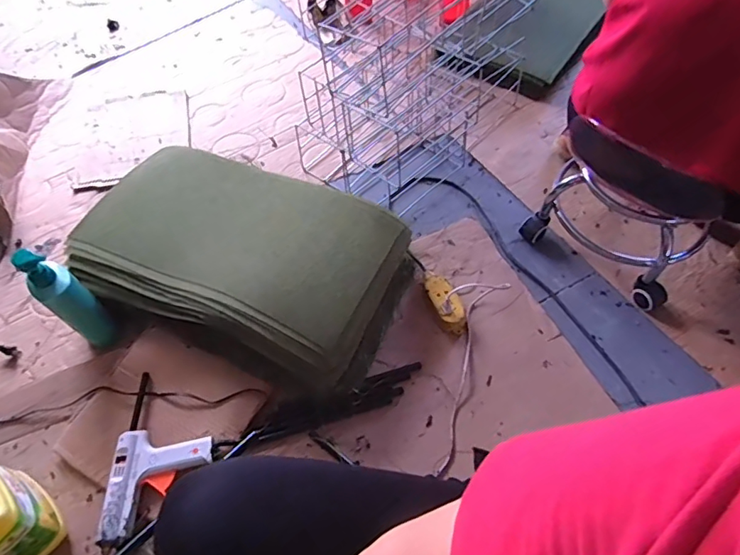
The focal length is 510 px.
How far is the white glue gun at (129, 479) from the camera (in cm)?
81.8
